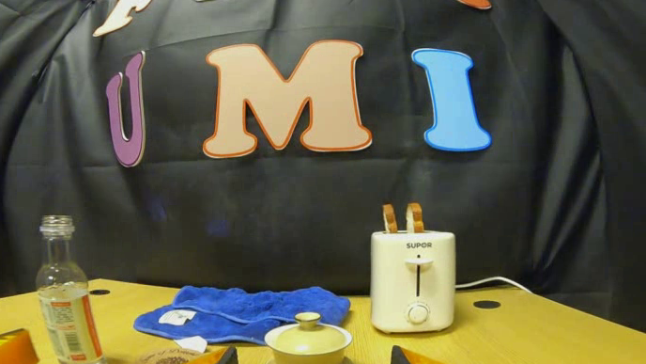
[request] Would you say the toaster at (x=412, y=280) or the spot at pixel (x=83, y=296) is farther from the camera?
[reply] the toaster at (x=412, y=280)
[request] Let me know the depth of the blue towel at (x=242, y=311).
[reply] 432 mm
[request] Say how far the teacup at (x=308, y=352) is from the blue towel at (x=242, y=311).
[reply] 241 mm
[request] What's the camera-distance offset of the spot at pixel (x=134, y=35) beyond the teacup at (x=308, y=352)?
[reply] 488 mm
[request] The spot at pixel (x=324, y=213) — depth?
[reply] 644 mm
